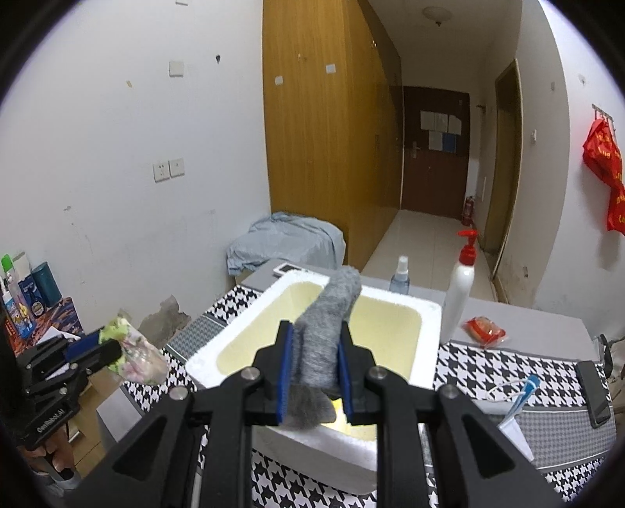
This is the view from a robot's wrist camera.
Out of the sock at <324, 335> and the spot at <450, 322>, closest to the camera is the sock at <324, 335>.
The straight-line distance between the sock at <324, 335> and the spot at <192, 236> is 1.22 m.
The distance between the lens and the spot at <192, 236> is 1.13 m.
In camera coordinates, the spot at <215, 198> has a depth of 1.21 m.
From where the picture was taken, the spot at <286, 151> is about 1.42 m away.
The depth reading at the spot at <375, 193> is 1.97 m.
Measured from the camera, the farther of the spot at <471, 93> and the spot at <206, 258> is the spot at <471, 93>.
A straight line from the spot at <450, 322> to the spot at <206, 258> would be 1.22 m long.
